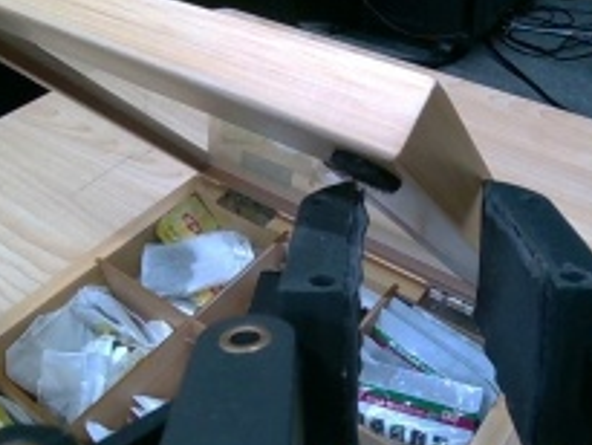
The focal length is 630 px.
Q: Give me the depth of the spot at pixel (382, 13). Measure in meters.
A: 1.921
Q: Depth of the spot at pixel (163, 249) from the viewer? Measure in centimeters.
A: 35.5
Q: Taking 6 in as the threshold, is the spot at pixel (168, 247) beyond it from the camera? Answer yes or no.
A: Yes
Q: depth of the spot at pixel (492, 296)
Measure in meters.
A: 0.090
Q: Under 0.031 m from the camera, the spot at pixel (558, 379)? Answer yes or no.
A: No
